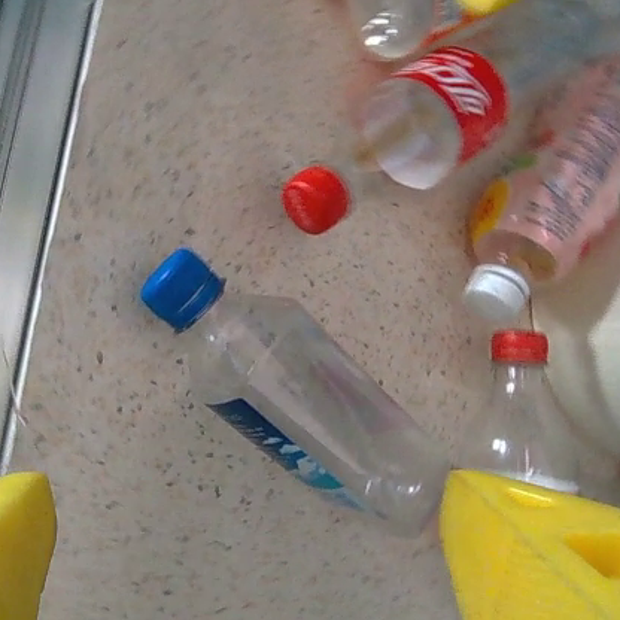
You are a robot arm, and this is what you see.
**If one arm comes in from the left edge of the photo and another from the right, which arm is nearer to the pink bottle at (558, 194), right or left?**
right

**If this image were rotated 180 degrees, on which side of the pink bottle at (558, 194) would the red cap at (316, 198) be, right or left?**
right

